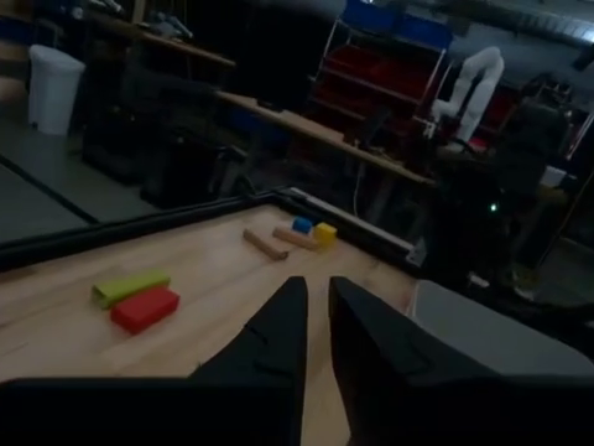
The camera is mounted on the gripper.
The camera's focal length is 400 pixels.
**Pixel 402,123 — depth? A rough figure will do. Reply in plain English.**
In camera coordinates, pixel 402,123 has a depth of 3.6m.

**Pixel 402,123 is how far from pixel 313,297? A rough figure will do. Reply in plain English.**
The distance separating pixel 313,297 and pixel 402,123 is roughly 3.4m.

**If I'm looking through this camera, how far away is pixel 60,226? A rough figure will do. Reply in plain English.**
The range from the camera to pixel 60,226 is 2.1m.

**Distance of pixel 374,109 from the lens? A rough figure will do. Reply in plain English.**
The depth of pixel 374,109 is 3.8m.

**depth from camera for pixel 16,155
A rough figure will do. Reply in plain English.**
The range from the camera to pixel 16,155 is 2.7m.

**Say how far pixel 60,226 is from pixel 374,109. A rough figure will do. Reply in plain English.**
Pixel 374,109 lies at a distance from pixel 60,226 of about 2.8m.

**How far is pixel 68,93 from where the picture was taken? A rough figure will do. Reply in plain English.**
Judging by eye, pixel 68,93 is 3.2m from the camera.

